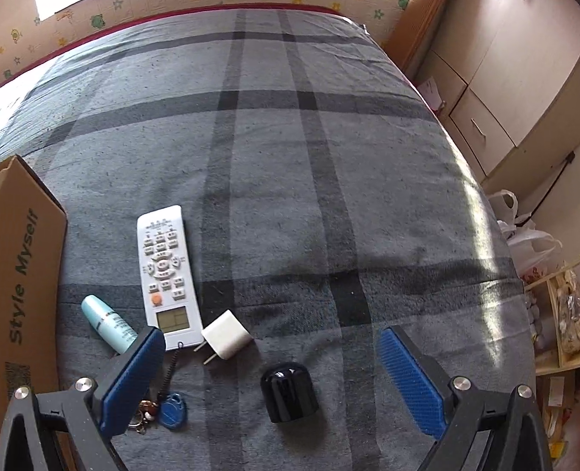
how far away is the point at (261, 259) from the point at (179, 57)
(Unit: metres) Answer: Around 0.483 m
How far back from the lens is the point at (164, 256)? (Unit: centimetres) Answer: Around 20.9 cm
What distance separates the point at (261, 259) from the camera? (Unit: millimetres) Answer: Around 227 mm
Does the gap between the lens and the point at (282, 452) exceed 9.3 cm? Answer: Yes
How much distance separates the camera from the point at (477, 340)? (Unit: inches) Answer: Around 7.9 in
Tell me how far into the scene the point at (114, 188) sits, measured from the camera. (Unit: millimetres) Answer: Around 253 mm
